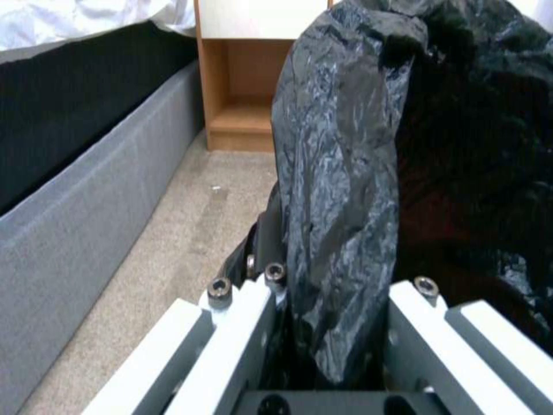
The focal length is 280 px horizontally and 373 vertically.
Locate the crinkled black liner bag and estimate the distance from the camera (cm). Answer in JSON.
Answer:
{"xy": [340, 219], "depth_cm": 8.7}

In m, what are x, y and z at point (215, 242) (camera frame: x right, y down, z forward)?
(-0.140, 0.063, 0.648)

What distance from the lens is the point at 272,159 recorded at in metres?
0.94

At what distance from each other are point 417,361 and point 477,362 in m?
0.01

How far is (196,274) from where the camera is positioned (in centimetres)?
57.9

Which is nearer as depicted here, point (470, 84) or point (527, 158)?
point (470, 84)

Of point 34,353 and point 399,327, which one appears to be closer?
point 399,327

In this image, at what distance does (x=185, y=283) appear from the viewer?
56.3 centimetres

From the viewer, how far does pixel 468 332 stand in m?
0.08

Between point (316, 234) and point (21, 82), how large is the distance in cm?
51.2

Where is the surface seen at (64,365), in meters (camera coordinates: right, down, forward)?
(-0.334, 0.189, 0.439)

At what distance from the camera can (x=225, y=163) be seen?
0.91 meters

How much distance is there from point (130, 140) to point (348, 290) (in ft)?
2.11

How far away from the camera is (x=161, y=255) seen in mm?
615

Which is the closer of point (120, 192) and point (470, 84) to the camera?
point (470, 84)

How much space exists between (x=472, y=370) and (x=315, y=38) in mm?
99

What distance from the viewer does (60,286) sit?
1.453 ft

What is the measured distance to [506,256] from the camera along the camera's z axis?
0.20 metres
